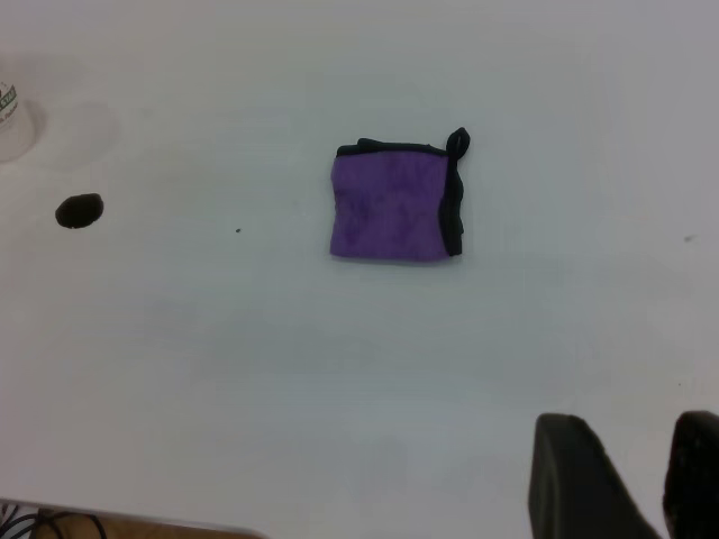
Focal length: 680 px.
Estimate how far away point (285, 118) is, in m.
0.661
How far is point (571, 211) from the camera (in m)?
0.574
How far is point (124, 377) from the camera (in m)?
0.531
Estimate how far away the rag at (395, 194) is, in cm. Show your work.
Actual size ~ 11.2 cm
Edges: (334, 194), (463, 194)
Size in the image = 463 - 334 = 129 px
Depth = focal length * actual size / size in the image = 680 * 11.2 / 129 = 59.0 cm
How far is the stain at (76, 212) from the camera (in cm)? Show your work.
Actual size ~ 4.4 cm
Edges: (55, 216), (103, 207)
Size in the image = sqrt((103 - 55)**2 + (216 - 207)**2) = 49 px
Depth = focal length * actual size / size in the image = 680 * 4.4 / 49 = 61.1 cm
